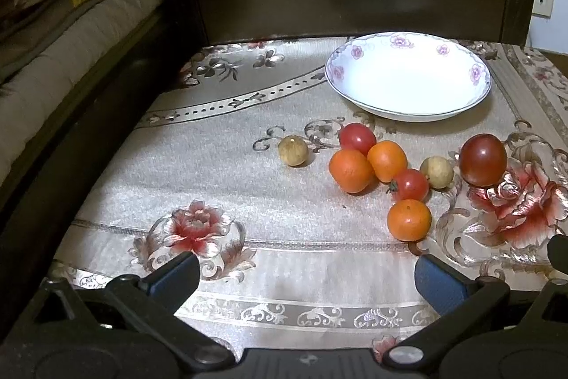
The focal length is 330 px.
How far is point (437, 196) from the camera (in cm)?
25.2
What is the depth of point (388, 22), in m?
0.425
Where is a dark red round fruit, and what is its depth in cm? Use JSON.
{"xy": [484, 158], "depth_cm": 23.1}
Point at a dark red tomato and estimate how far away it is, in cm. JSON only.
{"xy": [410, 184], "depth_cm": 23.6}
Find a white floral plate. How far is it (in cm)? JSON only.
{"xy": [397, 75], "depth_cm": 36.8}
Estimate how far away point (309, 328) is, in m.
0.191
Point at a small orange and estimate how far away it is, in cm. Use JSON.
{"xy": [410, 216], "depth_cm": 21.6}
